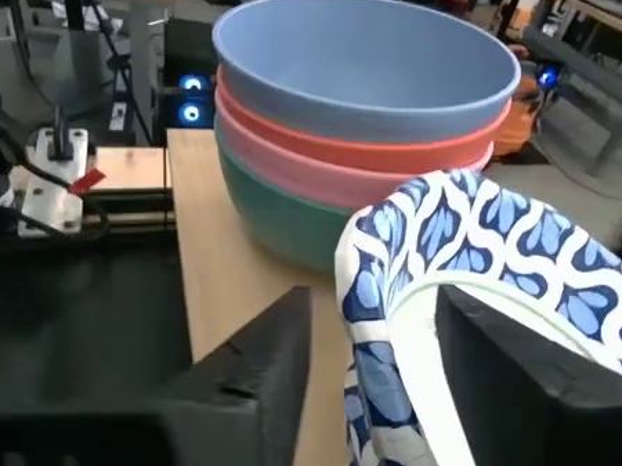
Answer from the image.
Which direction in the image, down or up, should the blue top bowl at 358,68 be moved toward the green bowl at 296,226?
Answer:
down
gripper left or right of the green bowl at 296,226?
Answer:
right
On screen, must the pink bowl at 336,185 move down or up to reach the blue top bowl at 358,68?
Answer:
up
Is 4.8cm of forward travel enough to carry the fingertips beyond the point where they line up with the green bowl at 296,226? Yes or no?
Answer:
no
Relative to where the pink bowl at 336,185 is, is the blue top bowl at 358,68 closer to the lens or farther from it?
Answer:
farther
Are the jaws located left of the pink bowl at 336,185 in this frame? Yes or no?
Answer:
no
